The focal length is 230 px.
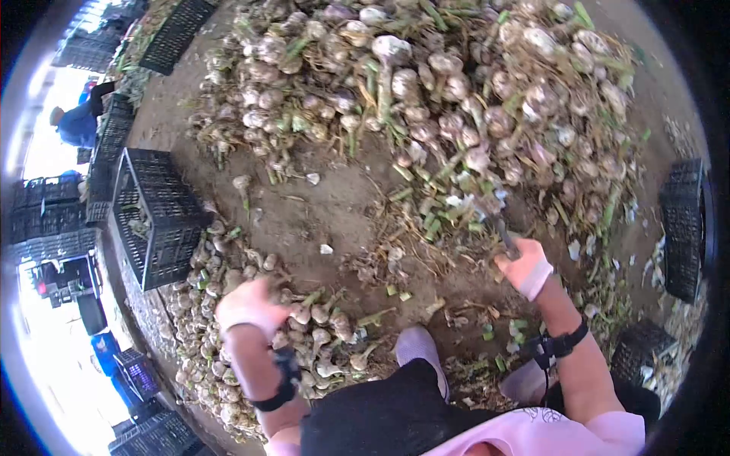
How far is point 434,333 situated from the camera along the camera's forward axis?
47.2 centimetres

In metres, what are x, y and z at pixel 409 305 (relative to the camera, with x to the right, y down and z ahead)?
(0.102, 0.167, 0.484)

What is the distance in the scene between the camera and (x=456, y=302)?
45.7 centimetres

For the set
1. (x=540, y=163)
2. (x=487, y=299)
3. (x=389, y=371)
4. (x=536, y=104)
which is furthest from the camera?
(x=389, y=371)

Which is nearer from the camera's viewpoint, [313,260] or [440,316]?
[440,316]

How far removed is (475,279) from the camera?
1.460 ft

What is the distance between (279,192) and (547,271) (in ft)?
1.899

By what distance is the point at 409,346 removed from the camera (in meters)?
0.459

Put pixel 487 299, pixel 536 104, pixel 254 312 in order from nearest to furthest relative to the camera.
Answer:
pixel 536 104 < pixel 254 312 < pixel 487 299

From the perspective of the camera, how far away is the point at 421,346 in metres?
0.453

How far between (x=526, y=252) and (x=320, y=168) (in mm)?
445

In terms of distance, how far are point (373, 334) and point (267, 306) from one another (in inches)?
12.01

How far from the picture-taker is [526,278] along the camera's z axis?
271 mm

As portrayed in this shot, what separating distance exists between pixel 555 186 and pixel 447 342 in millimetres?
424

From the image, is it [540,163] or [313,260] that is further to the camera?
[313,260]

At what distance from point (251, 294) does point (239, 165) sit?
0.440m

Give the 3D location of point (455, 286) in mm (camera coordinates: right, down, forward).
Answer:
(197, 122, 456)

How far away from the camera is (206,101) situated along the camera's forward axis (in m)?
0.413

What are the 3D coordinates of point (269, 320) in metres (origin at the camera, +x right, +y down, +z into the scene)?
(-0.131, 0.131, 0.294)

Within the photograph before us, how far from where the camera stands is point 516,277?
0.932ft

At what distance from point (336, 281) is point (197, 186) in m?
0.590

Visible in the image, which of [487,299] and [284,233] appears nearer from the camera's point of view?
[487,299]

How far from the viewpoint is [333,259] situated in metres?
0.527
